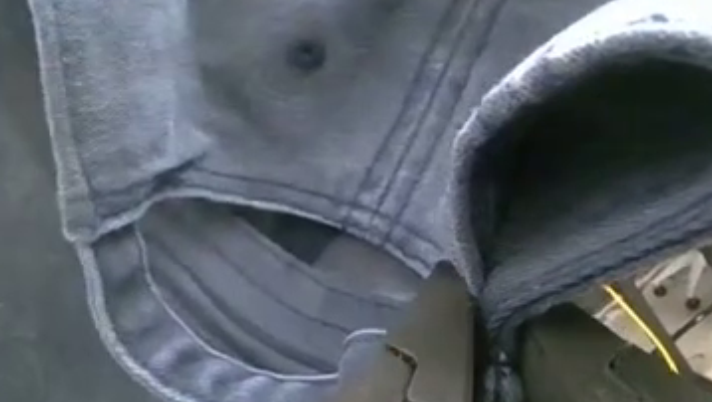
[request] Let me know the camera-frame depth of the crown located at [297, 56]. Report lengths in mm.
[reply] Its depth is about 167 millimeters.
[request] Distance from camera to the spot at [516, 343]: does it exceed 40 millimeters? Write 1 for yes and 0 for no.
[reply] 1
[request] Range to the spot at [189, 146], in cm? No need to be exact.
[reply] Roughly 16 centimeters.
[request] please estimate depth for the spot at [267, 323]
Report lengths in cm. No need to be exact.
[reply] The spot at [267, 323] sits about 16 centimeters away.
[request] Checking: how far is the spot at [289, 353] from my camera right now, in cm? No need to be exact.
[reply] Depth: 16 centimeters.
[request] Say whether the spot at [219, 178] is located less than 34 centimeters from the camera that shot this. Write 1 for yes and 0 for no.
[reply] 1
